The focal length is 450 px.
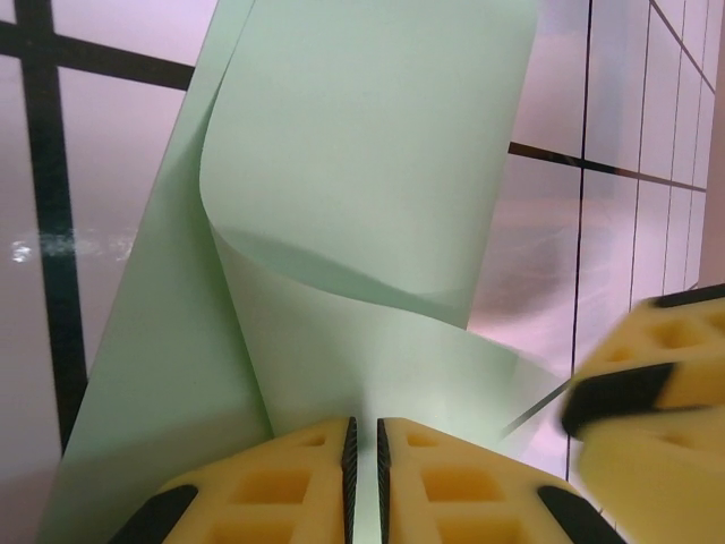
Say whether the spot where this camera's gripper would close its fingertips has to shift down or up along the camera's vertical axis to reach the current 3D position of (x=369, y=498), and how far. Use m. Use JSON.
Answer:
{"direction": "down", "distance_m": 0.019}

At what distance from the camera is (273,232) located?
8.3 cm

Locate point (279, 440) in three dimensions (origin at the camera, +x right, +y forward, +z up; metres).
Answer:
(-0.014, 0.078, -0.029)

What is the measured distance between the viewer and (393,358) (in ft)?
0.346

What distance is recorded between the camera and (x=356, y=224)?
98 mm

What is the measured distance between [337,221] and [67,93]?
0.167 ft

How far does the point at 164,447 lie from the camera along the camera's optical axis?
71 millimetres

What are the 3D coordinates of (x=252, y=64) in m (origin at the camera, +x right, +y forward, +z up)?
(-0.019, 0.077, 0.036)

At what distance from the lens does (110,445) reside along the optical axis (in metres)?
0.065

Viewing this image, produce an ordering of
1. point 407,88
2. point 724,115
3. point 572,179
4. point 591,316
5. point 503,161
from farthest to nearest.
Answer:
1. point 724,115
2. point 591,316
3. point 572,179
4. point 503,161
5. point 407,88

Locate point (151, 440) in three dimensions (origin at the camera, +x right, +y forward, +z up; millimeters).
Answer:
(-33, 70, -26)

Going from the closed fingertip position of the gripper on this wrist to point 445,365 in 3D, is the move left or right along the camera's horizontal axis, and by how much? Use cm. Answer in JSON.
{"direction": "right", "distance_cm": 2.2}

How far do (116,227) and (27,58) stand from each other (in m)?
0.023

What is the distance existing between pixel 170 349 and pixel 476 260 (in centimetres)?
9.5

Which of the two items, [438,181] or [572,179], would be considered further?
[572,179]

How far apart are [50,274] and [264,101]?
0.044m

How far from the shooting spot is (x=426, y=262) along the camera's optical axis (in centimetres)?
11.8

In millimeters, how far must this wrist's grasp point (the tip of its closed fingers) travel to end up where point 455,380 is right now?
44

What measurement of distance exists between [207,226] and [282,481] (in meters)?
0.043

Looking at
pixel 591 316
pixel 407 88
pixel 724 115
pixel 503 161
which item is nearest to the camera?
pixel 407 88

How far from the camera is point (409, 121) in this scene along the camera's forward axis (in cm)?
10.9

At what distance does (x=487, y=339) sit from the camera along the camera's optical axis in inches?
5.66

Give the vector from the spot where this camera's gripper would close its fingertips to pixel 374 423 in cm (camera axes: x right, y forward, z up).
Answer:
(0.2, 1.0, 0.0)

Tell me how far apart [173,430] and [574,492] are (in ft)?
0.201

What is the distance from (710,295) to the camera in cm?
11.2

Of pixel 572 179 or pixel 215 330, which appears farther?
pixel 572 179

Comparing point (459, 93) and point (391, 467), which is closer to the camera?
point (391, 467)
